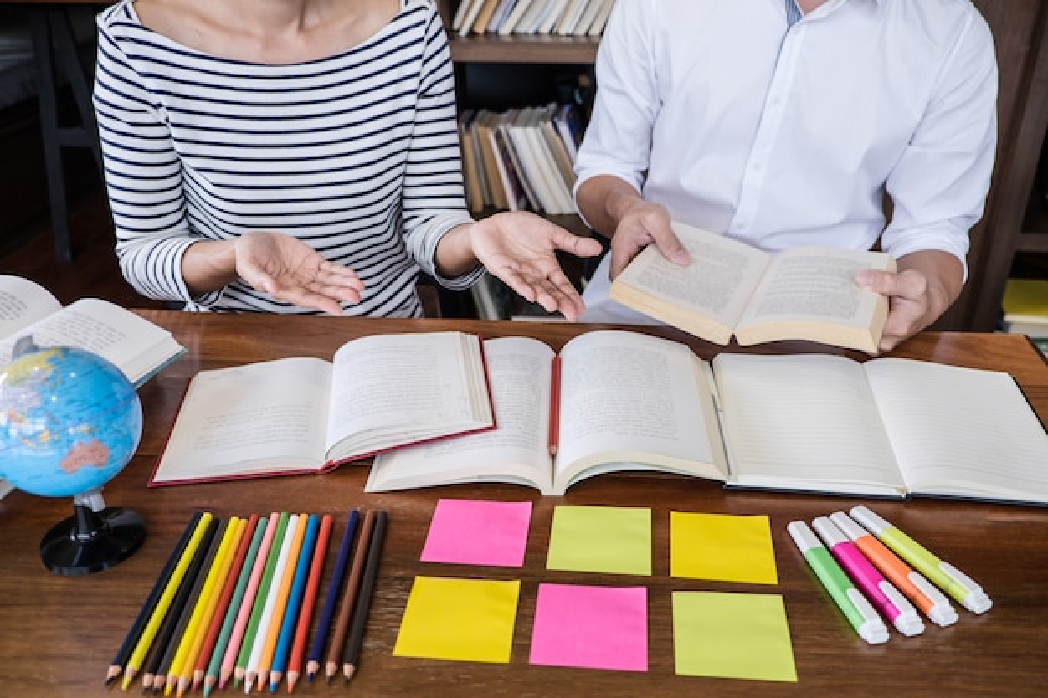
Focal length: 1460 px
- Along the viewing direction, how far away is the blue colored pencil located at (332,598)? Roughly is fine.
- 105 centimeters
- What does the open book located at (327,409) measure lengthwise? Roughly is fine.
- 28 centimeters
- Does the book page located at (804,424) have a width larger than 30 centimeters? True or false?
- false
- If I drew a straight line from the open book located at (327,409) to the blue colored pencil located at (332,598), how long would it be? Roughly is fine.
- 25 centimeters
- Wider than 2 centimeters? I mean the colored pencil located at (260,600). True or false?
- false
- Estimate the actual length of the book page located at (804,424). Roughly is fine.
- 18 centimeters
